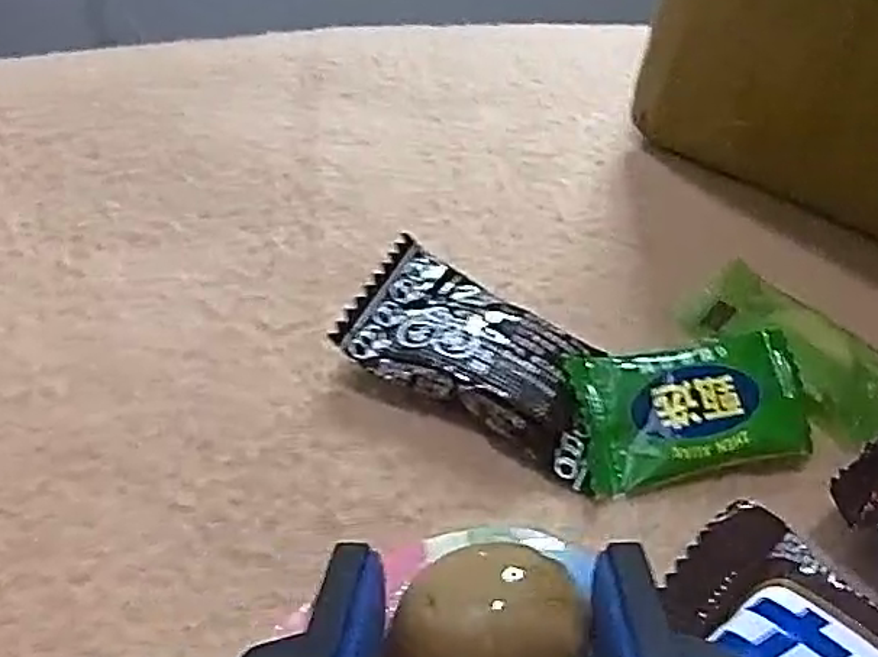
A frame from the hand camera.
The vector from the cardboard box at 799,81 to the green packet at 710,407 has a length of 7 centimetres.
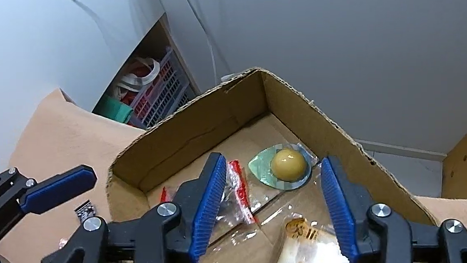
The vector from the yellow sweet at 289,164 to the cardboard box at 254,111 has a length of 7 centimetres.
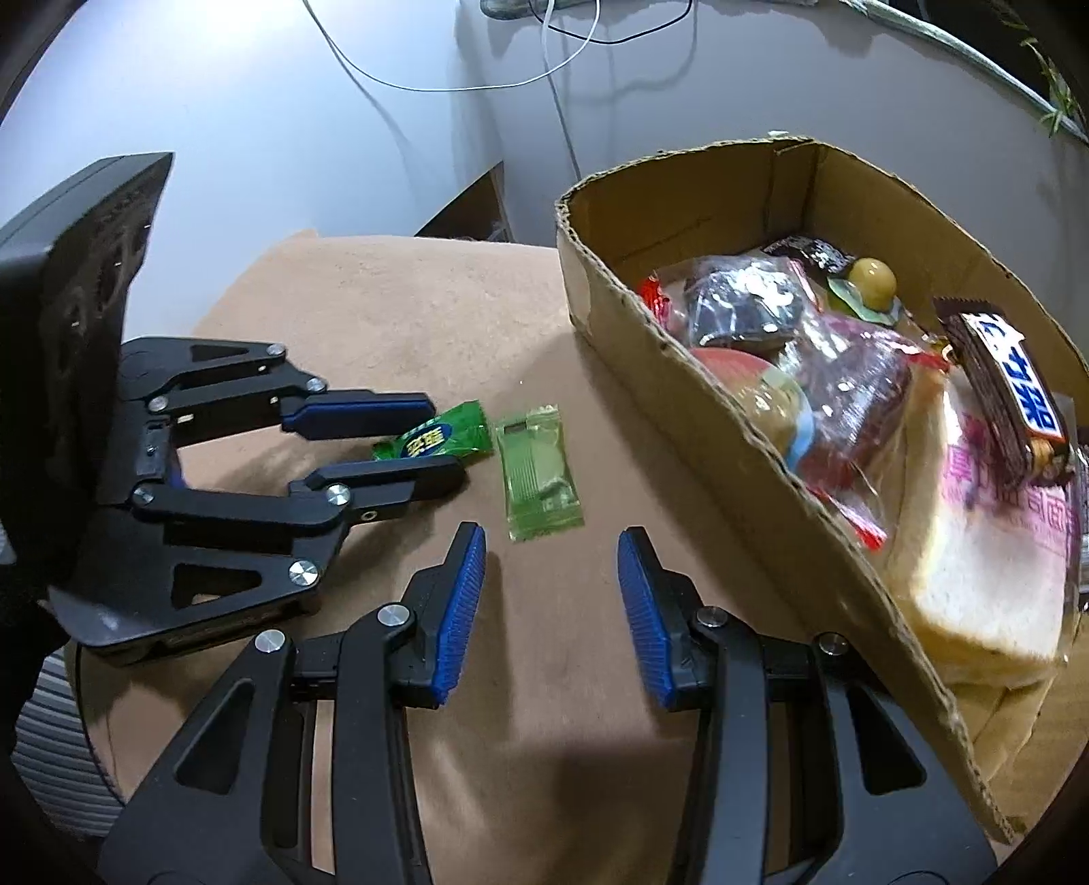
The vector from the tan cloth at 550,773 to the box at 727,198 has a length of 23 centimetres.
